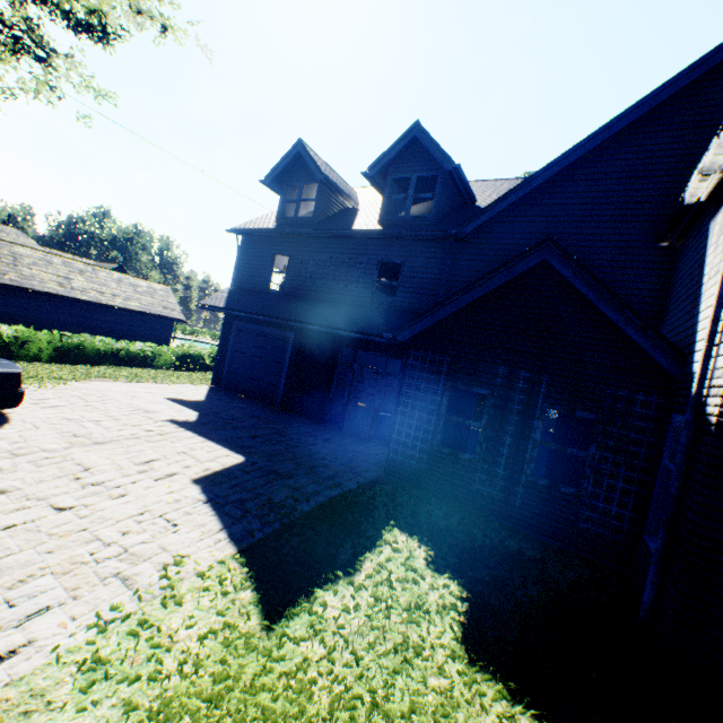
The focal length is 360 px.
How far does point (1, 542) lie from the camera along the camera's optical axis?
4.42 meters

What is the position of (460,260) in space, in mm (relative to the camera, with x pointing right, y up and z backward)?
(3008, 3077, -11000)

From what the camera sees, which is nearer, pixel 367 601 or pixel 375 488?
pixel 367 601

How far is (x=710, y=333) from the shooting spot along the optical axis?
4.71m

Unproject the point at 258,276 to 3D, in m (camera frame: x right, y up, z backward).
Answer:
(-4.36, 3.60, -15.24)

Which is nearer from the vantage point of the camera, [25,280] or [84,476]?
[84,476]

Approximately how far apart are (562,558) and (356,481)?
4.05 m

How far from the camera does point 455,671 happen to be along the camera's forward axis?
12.7 feet

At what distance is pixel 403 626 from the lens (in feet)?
13.7

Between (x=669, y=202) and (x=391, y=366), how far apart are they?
42.2ft

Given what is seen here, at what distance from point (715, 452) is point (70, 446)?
407 inches

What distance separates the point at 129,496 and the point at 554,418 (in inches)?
1095

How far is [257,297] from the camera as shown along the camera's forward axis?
14.5m

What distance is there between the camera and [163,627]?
12.3ft

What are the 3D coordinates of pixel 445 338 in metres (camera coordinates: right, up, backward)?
(1.97, 0.54, -8.45)

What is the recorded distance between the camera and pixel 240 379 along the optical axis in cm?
1534

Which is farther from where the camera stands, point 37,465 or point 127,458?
point 127,458

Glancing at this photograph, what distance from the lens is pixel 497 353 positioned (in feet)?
25.8

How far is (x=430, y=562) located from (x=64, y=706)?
13.7 feet

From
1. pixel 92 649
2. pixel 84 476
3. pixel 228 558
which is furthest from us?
pixel 84 476

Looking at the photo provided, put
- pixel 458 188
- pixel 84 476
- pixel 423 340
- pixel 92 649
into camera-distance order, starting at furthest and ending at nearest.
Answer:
pixel 458 188 → pixel 423 340 → pixel 84 476 → pixel 92 649

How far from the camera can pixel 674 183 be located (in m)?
8.58

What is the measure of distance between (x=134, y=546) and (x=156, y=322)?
24.1 m
